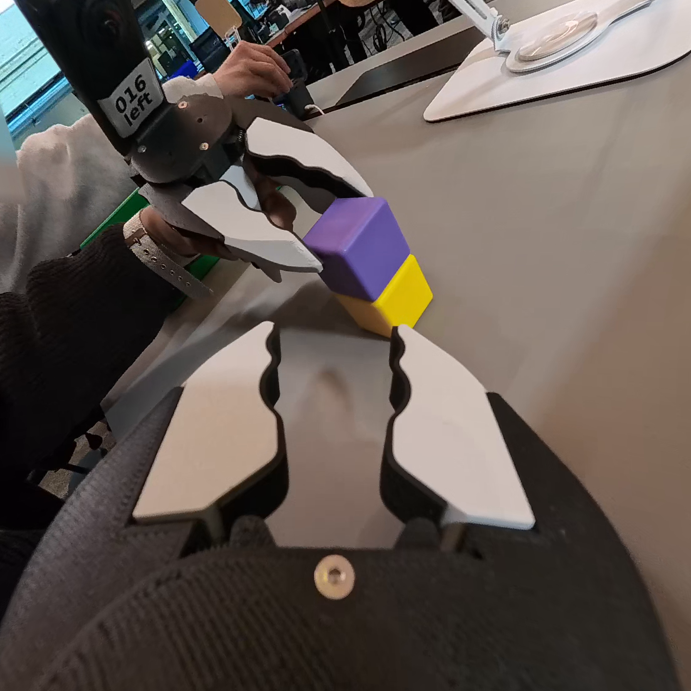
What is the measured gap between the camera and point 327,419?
8.72 inches

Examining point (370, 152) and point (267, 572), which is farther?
point (370, 152)

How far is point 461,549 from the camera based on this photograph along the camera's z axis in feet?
0.216

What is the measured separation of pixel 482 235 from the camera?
0.800 ft

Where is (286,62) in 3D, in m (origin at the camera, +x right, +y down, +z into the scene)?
(-0.113, -0.526, 0.622)

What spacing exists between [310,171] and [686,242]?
19.9cm

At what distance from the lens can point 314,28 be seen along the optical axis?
183.0 cm

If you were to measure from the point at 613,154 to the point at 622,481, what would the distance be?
0.694 ft

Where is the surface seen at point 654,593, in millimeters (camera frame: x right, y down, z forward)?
(102, 83, 115)

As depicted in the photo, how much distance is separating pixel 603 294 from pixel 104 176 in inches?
28.36

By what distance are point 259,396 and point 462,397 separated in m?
0.055

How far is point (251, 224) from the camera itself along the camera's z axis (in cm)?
18.4

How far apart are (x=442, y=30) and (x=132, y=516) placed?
729mm

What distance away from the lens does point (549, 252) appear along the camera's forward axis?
209 mm

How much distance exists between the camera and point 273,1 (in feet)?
7.536

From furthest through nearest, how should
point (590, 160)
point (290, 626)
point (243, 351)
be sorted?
point (590, 160)
point (243, 351)
point (290, 626)

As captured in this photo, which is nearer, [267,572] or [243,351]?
[267,572]

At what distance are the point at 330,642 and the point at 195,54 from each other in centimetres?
612.2

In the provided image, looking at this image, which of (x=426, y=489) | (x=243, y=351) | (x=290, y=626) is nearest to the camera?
(x=290, y=626)

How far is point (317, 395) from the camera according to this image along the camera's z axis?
0.238 meters

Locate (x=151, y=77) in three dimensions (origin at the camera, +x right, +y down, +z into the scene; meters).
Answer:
(-0.116, -0.158, 0.195)

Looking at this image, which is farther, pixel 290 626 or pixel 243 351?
pixel 243 351

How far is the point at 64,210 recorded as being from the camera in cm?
55.4
